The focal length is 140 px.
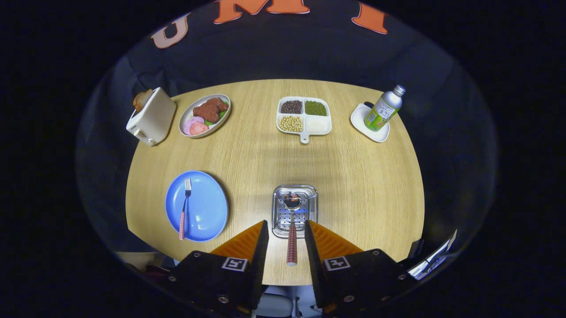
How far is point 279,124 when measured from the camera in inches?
14.75

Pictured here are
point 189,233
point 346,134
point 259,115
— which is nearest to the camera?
point 189,233

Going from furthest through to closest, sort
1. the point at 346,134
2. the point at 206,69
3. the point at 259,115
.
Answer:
1. the point at 206,69
2. the point at 259,115
3. the point at 346,134

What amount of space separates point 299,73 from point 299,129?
361mm

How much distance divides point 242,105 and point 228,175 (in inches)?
10.57

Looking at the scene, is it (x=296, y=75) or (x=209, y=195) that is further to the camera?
(x=296, y=75)

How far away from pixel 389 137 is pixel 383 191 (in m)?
0.206

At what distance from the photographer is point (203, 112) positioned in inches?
15.39

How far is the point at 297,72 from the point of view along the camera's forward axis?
0.491 meters

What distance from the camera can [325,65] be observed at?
43.9 cm

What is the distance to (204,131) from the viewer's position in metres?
0.355

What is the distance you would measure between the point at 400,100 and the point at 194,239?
635mm

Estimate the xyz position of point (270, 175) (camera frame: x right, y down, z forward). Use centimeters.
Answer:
(-3.8, 2.9, 33.8)

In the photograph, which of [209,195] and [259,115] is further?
[259,115]

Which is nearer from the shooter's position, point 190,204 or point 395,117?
point 190,204

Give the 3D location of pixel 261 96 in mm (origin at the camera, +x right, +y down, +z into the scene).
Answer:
(-86, -270, 442)

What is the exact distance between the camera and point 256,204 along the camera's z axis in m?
0.313

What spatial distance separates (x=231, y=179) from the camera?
335 millimetres

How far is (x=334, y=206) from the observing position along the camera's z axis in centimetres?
30.5

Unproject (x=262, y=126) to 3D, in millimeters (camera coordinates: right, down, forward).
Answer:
(-69, -124, 391)

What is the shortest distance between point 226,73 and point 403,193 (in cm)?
85.5

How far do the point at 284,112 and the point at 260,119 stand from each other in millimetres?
73

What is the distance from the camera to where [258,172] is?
0.341 metres
